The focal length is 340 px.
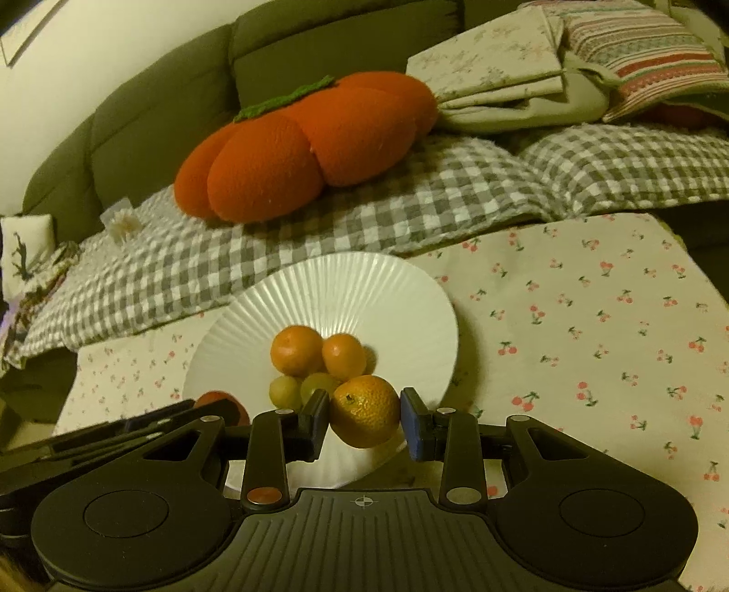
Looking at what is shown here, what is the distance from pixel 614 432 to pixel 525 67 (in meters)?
0.462

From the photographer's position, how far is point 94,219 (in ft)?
2.765

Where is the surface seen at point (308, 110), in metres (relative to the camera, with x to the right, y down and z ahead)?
(-0.061, -0.218, 0.311)

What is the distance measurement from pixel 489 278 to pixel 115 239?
65.5 centimetres

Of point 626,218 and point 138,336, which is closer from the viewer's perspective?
point 626,218

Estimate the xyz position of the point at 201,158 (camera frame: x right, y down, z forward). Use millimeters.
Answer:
(-196, -187, 342)

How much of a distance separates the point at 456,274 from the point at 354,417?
20.0 centimetres

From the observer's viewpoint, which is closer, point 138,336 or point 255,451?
point 255,451

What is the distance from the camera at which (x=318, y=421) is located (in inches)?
4.30

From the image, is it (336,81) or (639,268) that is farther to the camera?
(336,81)

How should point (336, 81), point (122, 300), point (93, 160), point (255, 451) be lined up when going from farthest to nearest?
point (93, 160)
point (122, 300)
point (336, 81)
point (255, 451)

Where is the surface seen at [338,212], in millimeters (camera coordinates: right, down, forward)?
(-29, -111, 354)

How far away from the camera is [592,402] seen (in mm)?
178

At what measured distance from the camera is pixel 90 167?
78.0 centimetres

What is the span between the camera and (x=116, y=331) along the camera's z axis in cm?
39.9

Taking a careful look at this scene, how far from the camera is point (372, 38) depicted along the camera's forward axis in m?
0.585

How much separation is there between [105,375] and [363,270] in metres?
0.388

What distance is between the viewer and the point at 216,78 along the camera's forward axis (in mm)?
666

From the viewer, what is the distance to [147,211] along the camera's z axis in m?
0.665

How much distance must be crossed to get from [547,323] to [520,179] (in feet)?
0.596

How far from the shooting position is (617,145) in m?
0.300

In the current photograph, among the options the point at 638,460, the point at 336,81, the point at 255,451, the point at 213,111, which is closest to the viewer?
the point at 255,451

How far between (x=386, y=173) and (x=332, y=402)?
0.309 m
